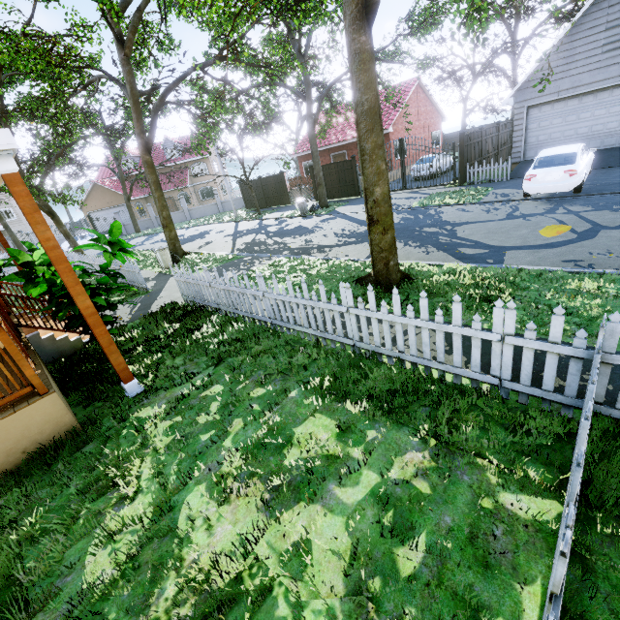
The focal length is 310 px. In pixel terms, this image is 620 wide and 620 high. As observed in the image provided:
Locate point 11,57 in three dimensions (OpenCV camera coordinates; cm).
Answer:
(-1040, -878, 1079)

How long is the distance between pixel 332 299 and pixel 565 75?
693 inches

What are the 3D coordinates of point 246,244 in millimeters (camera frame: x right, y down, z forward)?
(-3160, -3256, 15438)

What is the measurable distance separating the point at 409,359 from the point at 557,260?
5021 mm

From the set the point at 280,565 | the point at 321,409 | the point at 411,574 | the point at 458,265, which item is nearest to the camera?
the point at 411,574

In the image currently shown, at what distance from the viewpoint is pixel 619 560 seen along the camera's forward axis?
2.04 meters

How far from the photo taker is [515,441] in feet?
9.87

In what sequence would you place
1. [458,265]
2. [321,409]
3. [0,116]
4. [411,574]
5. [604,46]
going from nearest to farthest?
[411,574], [321,409], [458,265], [604,46], [0,116]

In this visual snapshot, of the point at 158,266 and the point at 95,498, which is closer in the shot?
the point at 95,498

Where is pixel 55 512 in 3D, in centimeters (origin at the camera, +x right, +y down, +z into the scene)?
(-269, 215, 328)

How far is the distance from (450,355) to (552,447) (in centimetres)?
167

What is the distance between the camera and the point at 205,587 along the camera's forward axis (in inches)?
91.9

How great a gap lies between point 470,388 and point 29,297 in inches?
317

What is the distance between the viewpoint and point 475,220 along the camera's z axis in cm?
1072

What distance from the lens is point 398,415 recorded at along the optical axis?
3.59 meters

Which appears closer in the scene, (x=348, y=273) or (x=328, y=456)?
(x=328, y=456)

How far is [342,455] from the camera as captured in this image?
10.5 feet

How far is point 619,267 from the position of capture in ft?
19.3

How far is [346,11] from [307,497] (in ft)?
22.4

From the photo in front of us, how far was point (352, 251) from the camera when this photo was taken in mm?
10539

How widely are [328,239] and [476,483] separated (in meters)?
11.0

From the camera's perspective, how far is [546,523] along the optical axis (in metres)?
2.30

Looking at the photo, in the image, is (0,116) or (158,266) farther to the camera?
(0,116)
